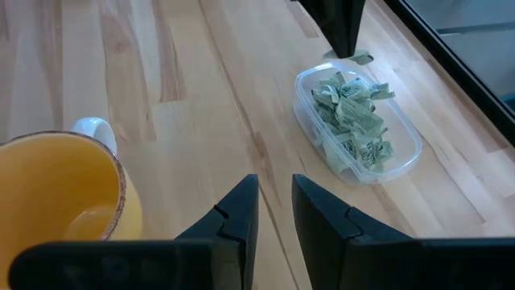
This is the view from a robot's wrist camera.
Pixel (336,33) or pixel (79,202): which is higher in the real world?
Pixel (336,33).
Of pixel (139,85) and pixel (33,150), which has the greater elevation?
Pixel (33,150).
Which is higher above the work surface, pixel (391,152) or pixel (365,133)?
Pixel (365,133).
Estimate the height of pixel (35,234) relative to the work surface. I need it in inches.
~1.7 inches.
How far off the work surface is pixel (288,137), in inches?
~0.0 inches.
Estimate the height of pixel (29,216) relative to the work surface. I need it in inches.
~2.2 inches.
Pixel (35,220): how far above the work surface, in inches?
~1.9 inches.
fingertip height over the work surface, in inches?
~5.9 inches.
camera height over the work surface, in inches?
~9.8 inches.
